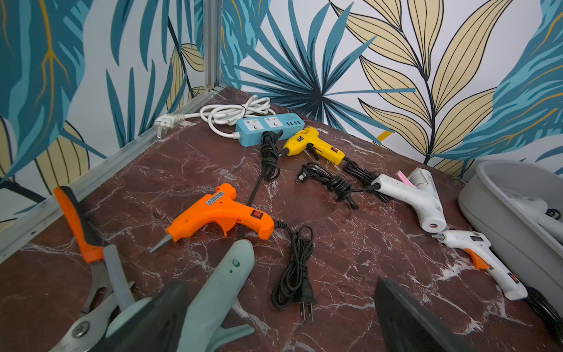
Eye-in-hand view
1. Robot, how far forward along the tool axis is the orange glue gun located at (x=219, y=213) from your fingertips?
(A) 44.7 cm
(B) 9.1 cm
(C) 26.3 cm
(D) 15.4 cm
D
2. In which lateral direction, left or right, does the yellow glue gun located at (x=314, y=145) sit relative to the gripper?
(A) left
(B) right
B
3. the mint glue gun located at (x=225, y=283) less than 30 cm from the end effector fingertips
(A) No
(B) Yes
B
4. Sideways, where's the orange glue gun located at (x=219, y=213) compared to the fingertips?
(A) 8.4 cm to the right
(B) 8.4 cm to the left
B
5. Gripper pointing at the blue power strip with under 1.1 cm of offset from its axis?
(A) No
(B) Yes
A
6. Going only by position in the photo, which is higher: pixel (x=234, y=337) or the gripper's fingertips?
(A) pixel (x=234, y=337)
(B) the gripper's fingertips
B
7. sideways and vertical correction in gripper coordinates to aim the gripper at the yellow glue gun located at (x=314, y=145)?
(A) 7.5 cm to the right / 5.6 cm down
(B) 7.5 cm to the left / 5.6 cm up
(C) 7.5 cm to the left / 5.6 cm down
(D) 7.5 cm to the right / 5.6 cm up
A
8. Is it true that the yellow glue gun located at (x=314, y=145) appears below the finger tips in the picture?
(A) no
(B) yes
A
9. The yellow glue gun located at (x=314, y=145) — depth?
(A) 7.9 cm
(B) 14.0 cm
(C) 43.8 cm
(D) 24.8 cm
C
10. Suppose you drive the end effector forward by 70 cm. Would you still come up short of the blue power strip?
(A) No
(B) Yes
A
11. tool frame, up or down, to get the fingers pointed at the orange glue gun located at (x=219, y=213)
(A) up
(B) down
B
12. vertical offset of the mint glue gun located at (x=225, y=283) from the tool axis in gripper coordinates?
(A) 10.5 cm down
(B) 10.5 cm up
A
